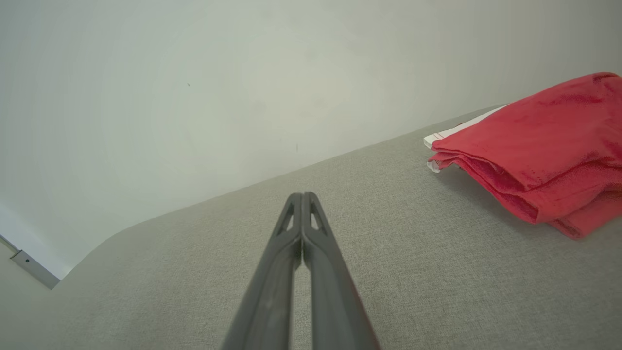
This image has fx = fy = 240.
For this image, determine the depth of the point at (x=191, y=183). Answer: 29 inches.
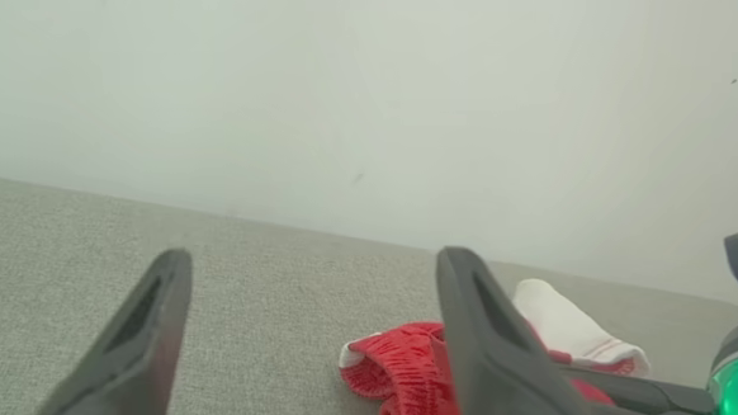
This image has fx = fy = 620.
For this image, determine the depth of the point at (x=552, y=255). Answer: 30 inches.
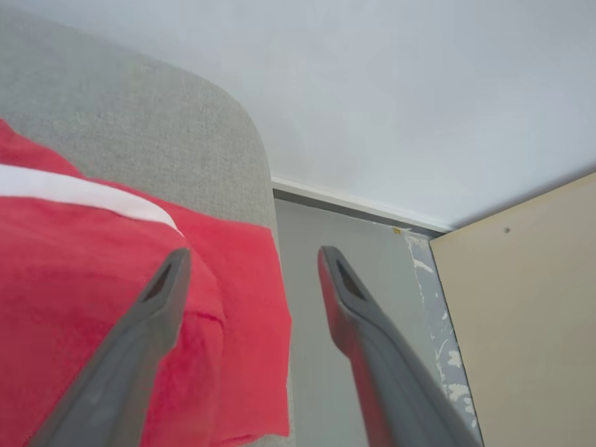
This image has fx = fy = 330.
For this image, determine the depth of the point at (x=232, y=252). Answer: 9 inches.
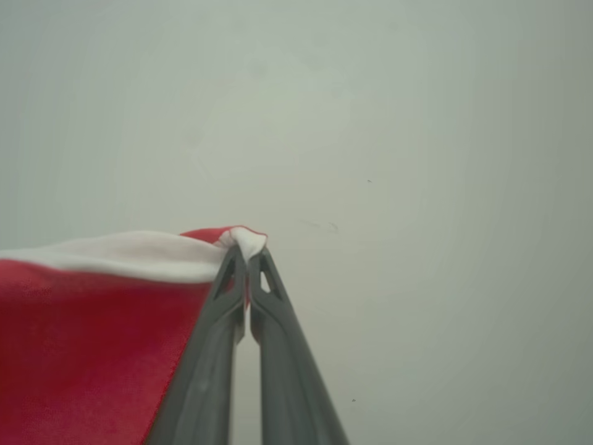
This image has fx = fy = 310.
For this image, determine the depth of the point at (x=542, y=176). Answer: 24 inches.
